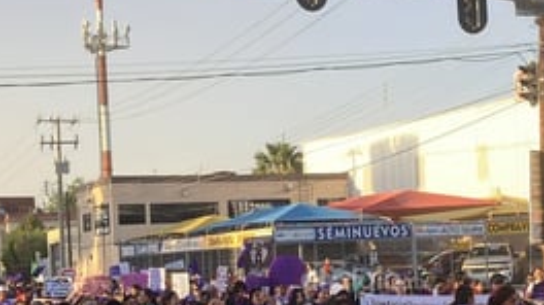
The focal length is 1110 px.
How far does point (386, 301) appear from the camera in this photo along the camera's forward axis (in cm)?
1623

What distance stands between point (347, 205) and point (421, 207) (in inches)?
239

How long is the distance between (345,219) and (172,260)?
1617 centimetres

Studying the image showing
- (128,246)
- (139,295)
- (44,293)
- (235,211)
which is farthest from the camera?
(235,211)

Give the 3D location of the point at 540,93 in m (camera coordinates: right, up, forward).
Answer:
(6.66, 1.45, 27.50)

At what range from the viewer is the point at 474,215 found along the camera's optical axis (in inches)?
1789

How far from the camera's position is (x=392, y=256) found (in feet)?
153

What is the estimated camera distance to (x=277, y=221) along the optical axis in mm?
31492

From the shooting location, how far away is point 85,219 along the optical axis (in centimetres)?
7266

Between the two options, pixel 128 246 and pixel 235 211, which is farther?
pixel 235 211

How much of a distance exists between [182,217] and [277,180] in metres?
6.25

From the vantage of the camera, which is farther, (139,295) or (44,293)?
(44,293)

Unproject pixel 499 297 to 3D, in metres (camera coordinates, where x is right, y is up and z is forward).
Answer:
(2.38, -1.52, 11.51)

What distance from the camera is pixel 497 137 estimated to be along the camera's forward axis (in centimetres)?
5931

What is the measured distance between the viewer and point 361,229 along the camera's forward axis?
99.3ft

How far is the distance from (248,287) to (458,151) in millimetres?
44424

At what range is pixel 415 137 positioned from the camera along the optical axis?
67.6m

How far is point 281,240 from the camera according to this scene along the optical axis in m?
30.8

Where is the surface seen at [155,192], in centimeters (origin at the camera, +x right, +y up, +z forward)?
(-696, -242, 6664)

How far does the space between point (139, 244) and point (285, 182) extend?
23.2 meters

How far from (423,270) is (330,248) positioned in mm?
5607

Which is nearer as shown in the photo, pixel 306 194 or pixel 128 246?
pixel 128 246

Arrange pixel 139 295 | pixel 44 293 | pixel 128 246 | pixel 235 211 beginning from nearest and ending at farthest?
pixel 139 295 → pixel 44 293 → pixel 128 246 → pixel 235 211
